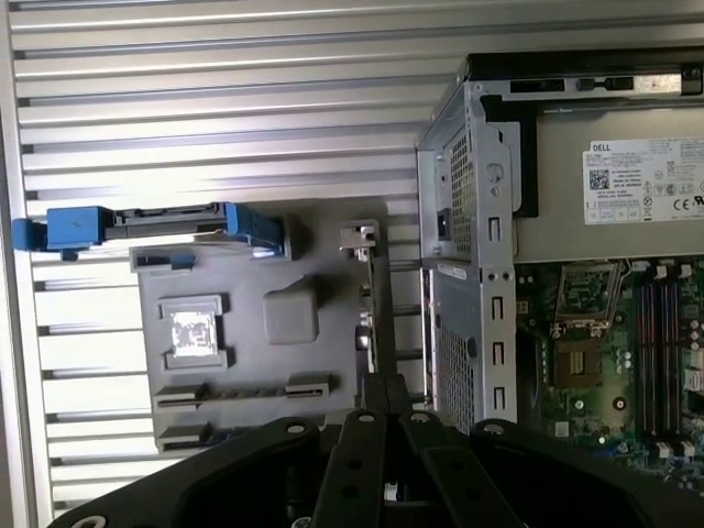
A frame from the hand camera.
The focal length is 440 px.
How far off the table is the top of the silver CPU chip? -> approximately 2.0 centimeters
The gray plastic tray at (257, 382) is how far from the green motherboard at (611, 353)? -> approximately 30.5 centimeters
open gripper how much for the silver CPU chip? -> approximately 3.7 centimeters
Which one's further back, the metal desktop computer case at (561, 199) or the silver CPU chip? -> the silver CPU chip
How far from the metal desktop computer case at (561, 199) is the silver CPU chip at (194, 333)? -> approximately 29.2 centimeters
